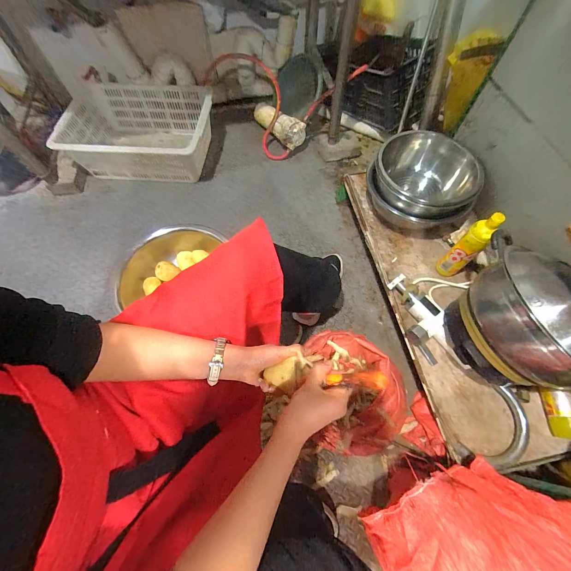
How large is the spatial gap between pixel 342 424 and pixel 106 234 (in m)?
1.03

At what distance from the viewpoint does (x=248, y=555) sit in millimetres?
272

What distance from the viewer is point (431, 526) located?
1.215 ft

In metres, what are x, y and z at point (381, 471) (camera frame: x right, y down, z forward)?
(0.246, 0.477, 0.695)

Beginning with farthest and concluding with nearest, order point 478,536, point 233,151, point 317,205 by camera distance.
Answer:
point 233,151 > point 317,205 > point 478,536

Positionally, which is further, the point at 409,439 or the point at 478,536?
the point at 409,439

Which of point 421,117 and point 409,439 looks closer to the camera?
point 409,439

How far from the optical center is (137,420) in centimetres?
39.9

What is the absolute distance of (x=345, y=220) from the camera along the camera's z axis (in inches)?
41.44

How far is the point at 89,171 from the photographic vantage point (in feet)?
3.60

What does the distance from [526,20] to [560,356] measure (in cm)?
75.6

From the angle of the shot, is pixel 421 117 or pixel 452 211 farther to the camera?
pixel 421 117

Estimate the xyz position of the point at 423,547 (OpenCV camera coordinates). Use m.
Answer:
(0.188, 0.359, 0.371)

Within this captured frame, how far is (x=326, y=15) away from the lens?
126.1 cm

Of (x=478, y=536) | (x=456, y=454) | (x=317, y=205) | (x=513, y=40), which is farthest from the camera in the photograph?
(x=317, y=205)

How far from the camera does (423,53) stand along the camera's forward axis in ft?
3.28

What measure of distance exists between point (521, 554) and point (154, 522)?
480 mm

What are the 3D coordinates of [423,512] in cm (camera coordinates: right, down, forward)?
(19.1, 31.4, 37.5)

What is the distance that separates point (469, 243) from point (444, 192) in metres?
0.22

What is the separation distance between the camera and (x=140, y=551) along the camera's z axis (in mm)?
317

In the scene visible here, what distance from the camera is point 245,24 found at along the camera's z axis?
1.12 meters

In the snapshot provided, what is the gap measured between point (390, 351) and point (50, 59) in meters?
1.68

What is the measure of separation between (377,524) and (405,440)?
35.6 cm
